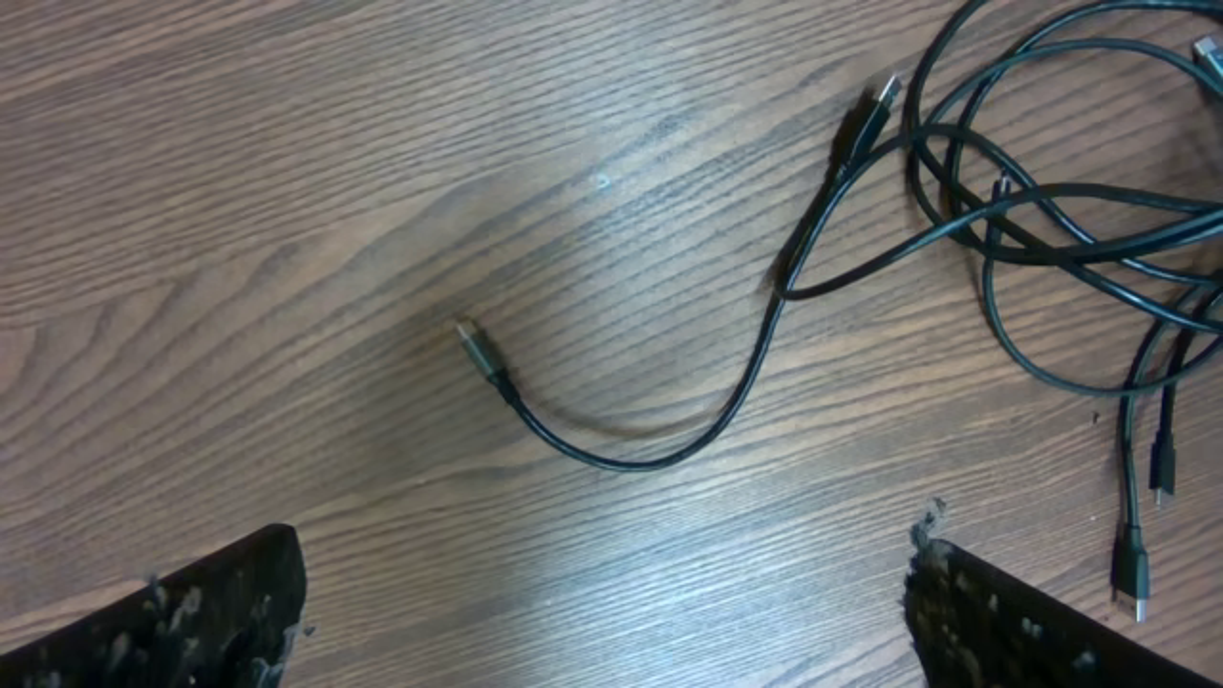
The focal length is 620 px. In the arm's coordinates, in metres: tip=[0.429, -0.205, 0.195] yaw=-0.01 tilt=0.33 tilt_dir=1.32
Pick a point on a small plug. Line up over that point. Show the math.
Small plug: at (1132, 574)
Where the gripper would land: (577, 362)
Gap right in the picture ~ 0.294 m
Gap up in the picture ~ -0.116 m
Picture right, in the arm's axes = (cos(yaw), sin(yaw)) = (cos(-0.01), sin(-0.01)) = (1.000, -0.010)
Picture up, in the arm's axes = (-sin(yaw), cos(yaw)) = (0.010, 1.000)
Move = gap right * picture right + gap up * picture up = 0.294 * (1.000, -0.010) + (-0.116) * (0.010, 1.000) = (0.293, -0.119) m
New position = tip + move = (0.429, -0.205) + (0.293, -0.119) = (0.722, -0.324) m
Length of the move = sqrt(0.293**2 + (-0.119)**2) = 0.316 m
Already lined up (within 0.02 m)? 0.316 >= 0.02, so no
